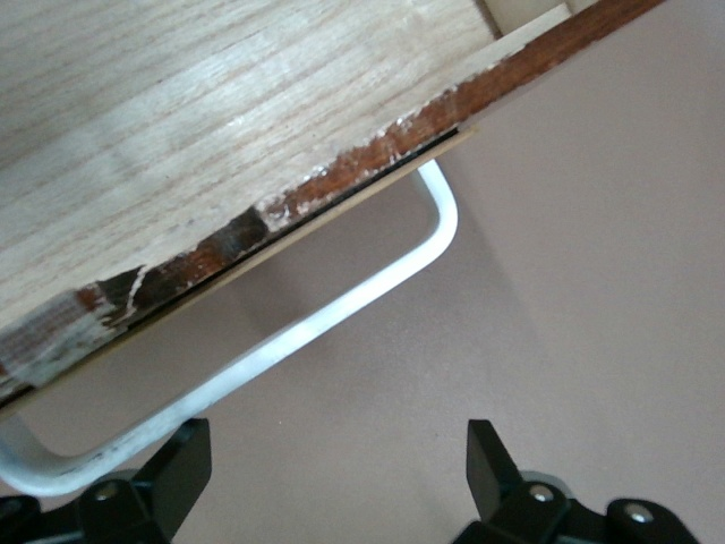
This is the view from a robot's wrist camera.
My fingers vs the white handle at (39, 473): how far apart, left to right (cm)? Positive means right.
-8.6
